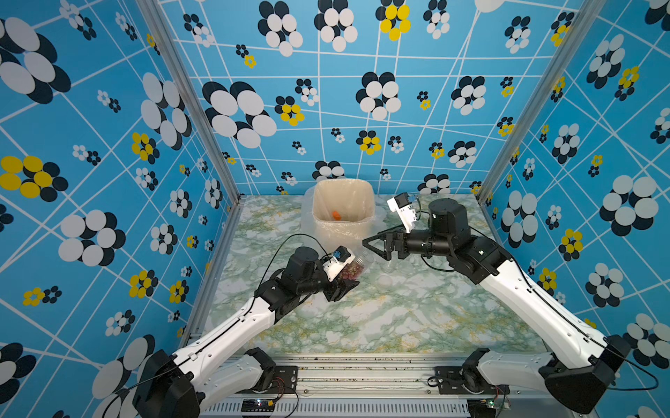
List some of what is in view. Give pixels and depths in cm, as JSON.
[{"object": "clear jar lid", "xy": [384, 280], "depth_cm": 96.0}]
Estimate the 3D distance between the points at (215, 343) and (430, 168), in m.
1.035
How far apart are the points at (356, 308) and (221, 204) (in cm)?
74.2
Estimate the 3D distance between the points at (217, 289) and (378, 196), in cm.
78.6
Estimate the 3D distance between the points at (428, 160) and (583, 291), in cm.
68.1
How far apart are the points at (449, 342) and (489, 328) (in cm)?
14.7
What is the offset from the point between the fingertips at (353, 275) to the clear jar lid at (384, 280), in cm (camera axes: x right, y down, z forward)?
12.5, 6.4, 20.6
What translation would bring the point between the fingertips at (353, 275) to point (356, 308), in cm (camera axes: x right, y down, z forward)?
1.6, 14.5, 14.2
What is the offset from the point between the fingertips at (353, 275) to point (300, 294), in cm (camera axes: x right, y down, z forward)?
-12.9, 1.1, -15.8
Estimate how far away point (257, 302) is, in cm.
53.7
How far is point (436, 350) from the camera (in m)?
0.808
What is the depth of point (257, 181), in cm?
120.7
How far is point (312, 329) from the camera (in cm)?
84.9
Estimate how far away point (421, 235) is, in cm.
57.1
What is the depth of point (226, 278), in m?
0.971
